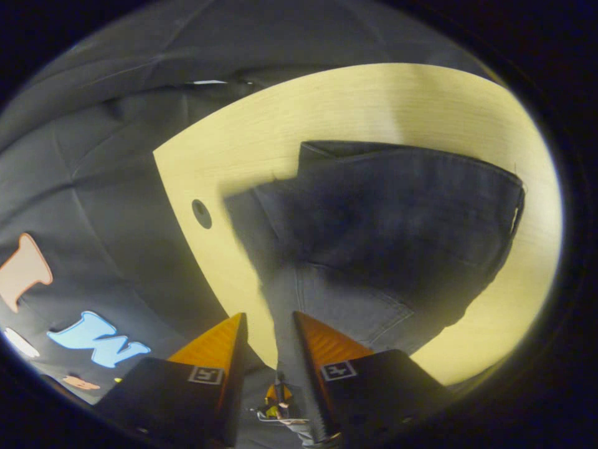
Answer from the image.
### Going by depth from the camera, is the table at (364, 100) the nearer one relative to the point at (282, 85)? Write 1 for yes and 0 for no.
1

### Depth to the point at (118, 117), please. Report lengths in millimeters.
244 mm

### How far off is the point at (199, 175) from whoever took this picture? Report lengths in millimeters.
250 mm

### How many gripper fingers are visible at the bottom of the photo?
Two

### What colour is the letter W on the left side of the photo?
Light blue

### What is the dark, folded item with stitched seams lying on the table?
It is a folded piece of dark clothing, which looks like a pair of trousers.

